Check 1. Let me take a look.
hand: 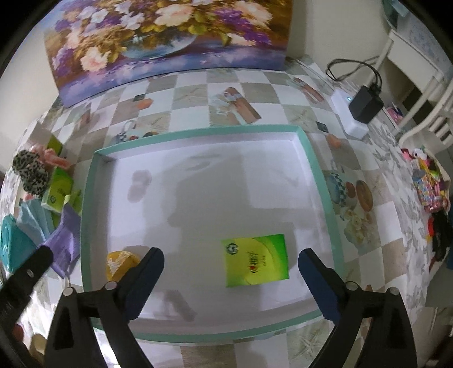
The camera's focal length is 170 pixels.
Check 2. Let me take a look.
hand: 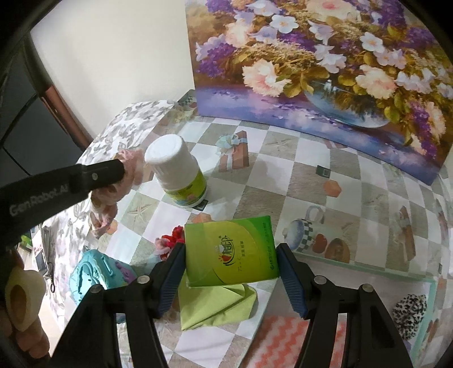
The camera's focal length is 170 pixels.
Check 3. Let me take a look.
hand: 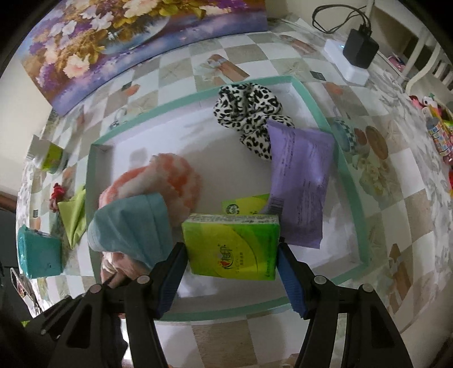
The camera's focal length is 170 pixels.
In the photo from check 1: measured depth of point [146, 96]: 26.5 cm
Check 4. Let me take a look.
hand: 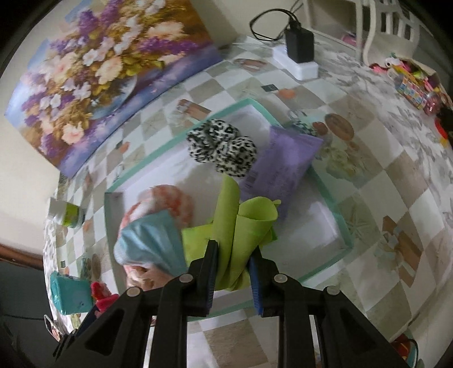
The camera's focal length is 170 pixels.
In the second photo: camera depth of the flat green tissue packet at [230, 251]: 11.2 cm
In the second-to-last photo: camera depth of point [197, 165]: 18.6 cm
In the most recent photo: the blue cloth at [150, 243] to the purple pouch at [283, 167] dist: 15.7 cm
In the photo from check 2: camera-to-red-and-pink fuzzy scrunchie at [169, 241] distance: 21.7 cm
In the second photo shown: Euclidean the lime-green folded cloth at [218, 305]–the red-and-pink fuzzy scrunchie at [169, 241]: 10.4 cm
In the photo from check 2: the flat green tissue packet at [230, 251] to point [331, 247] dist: 16.2 cm
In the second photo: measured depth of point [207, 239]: 11.6 cm
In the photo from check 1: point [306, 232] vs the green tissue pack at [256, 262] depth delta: 3.7 cm
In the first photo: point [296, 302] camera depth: 16.4 cm
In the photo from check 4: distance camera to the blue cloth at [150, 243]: 16.3 cm
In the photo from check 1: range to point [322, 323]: 15.6 cm
